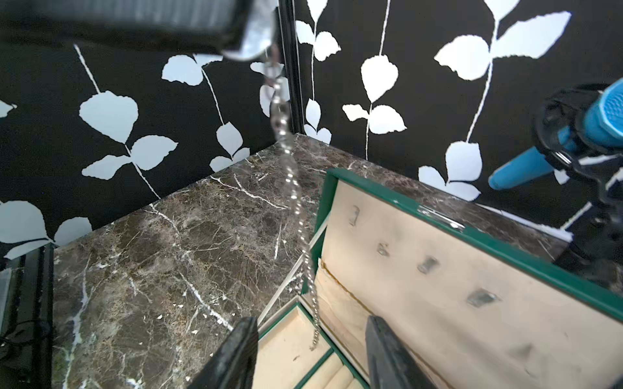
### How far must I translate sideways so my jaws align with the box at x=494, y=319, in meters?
0.133 to the right

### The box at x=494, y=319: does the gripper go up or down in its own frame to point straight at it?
down

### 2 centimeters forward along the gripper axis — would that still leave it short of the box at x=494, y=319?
yes

